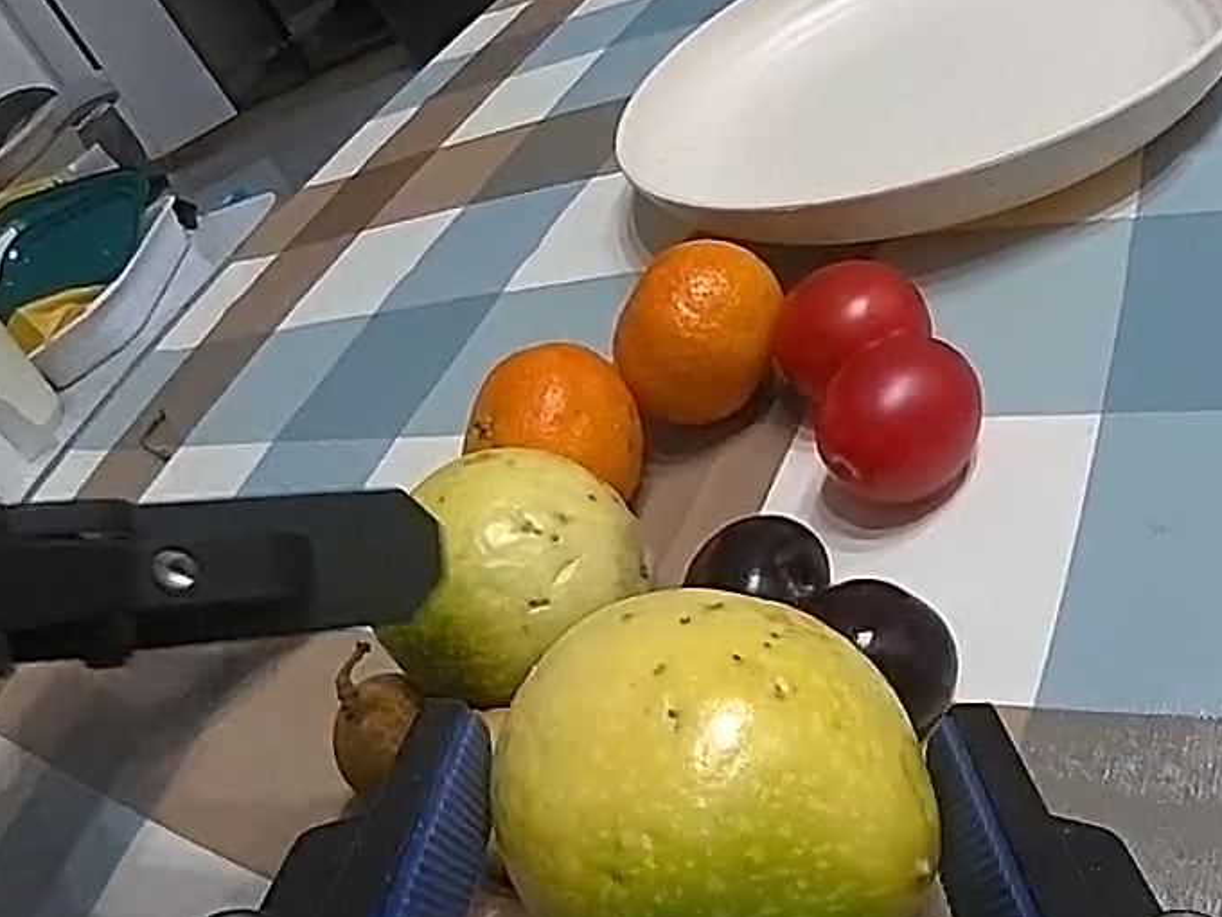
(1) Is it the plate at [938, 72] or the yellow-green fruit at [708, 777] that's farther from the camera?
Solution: plate
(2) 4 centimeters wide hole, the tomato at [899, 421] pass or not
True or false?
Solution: True
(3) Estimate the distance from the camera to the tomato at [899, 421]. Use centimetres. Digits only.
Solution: 19.0
